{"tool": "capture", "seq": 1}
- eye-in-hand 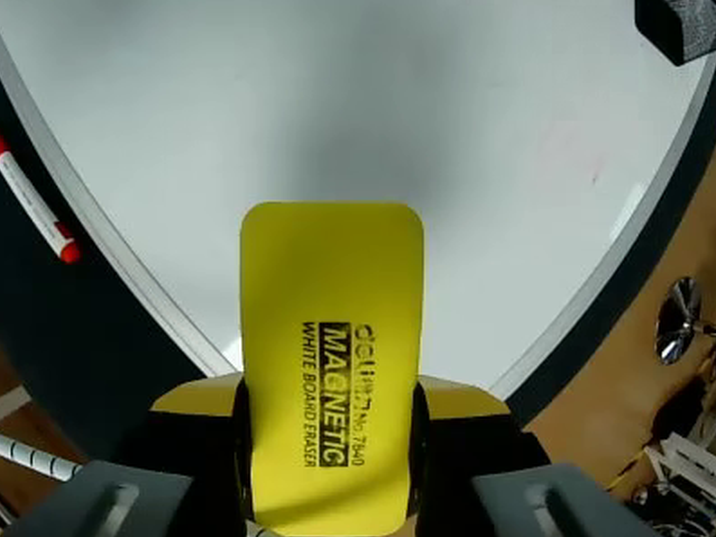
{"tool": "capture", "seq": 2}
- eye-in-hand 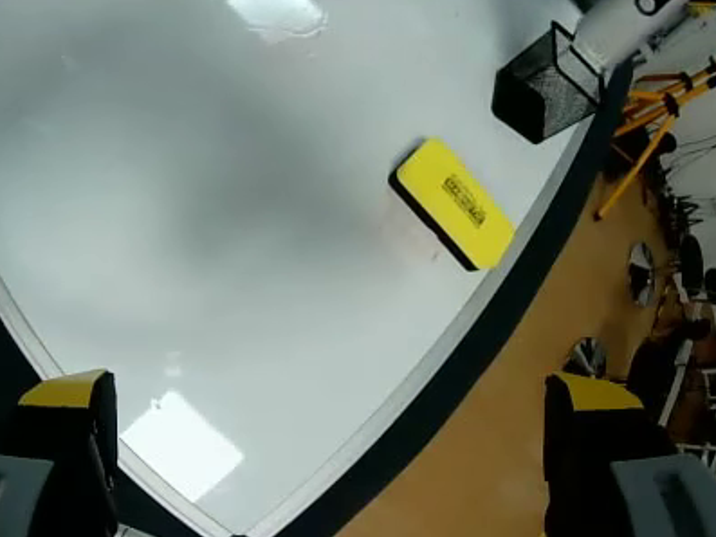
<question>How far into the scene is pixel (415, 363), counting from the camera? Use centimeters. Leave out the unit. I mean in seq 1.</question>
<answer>9.5</answer>
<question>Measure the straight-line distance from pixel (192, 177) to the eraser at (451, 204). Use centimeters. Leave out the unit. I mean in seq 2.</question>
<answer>19.2</answer>
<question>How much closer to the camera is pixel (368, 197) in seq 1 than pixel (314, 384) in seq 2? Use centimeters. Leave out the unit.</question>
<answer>4.0</answer>
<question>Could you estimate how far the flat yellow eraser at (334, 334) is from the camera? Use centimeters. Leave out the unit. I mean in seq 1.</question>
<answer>9.1</answer>
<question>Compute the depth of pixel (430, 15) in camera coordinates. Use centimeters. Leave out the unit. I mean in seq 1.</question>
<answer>20.7</answer>
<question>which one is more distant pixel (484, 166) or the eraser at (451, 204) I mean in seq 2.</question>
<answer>pixel (484, 166)</answer>
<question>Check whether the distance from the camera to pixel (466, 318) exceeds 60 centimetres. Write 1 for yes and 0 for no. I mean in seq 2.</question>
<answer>0</answer>
